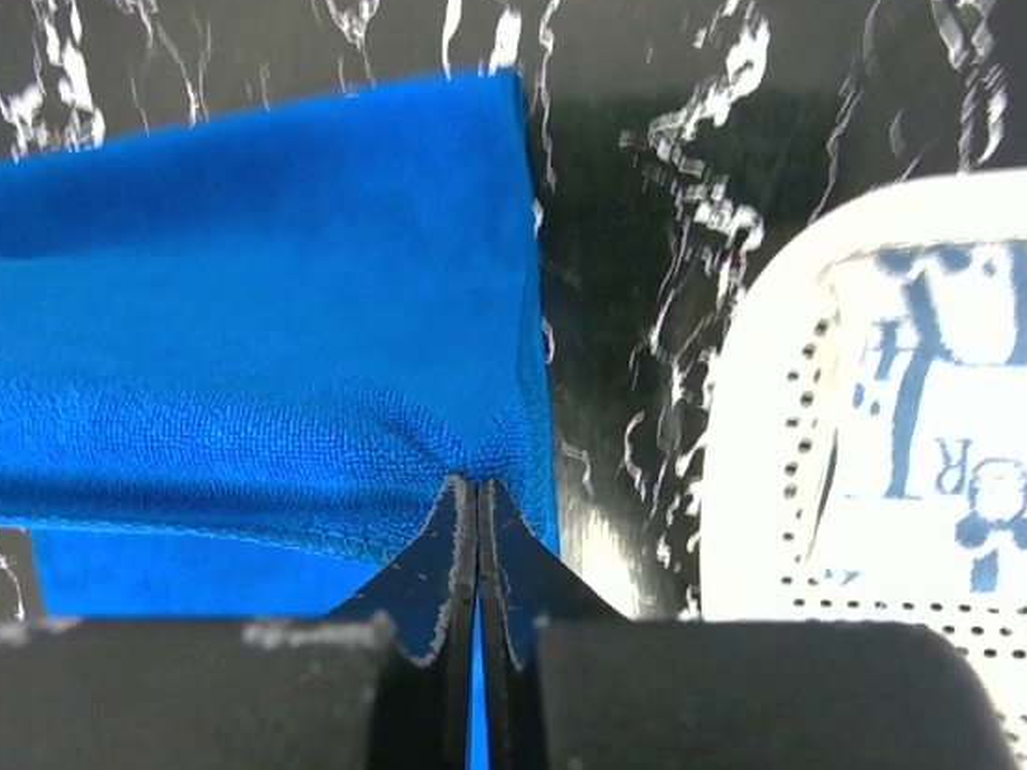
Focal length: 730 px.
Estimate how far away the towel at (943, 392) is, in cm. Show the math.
Physical size ≈ 13.8 cm
Edge pixels: (943, 242), (943, 597)
Size in the image = 597 - 242 = 355 px
Depth = focal length * physical size / size in the image = 730 * 13.8 / 355 = 28.4 cm
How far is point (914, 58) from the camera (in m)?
0.305
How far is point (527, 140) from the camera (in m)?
0.334
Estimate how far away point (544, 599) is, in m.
0.084
